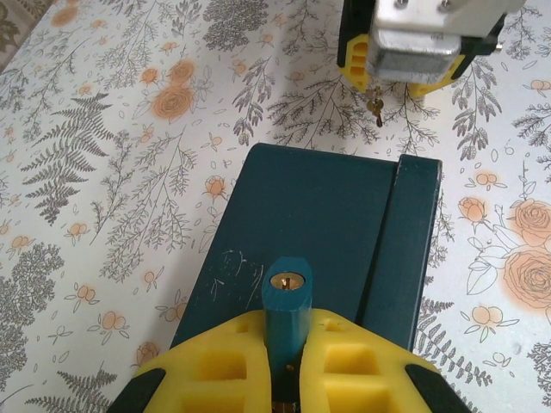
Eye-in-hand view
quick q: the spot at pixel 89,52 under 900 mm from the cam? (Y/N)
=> Y
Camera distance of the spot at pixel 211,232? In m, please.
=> 0.273 m or so.
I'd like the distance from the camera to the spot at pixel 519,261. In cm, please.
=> Roughly 21.9 cm.
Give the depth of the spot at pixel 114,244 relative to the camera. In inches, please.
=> 11.3 in, roughly.
